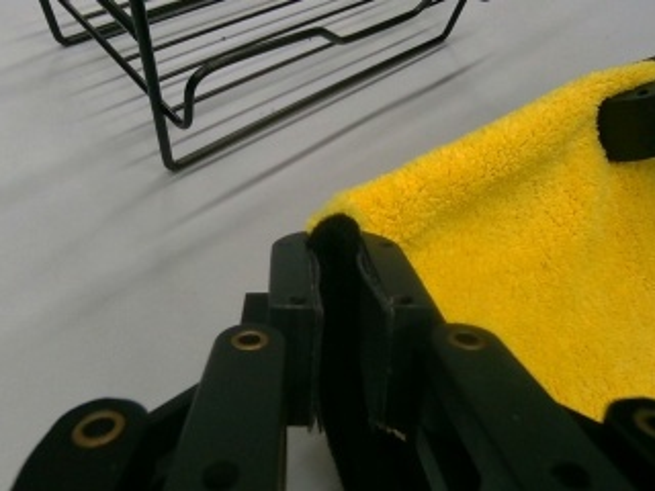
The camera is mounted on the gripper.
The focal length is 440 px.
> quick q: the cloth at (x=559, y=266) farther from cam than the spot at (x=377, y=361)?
Yes.
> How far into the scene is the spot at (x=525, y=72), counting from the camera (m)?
0.277 metres.
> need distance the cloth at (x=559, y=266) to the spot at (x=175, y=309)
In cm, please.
12.7 centimetres.
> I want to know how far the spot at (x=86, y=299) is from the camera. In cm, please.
14.9 centimetres.
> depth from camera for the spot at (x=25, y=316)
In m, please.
0.141 metres.
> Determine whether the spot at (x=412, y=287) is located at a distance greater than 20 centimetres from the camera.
No.
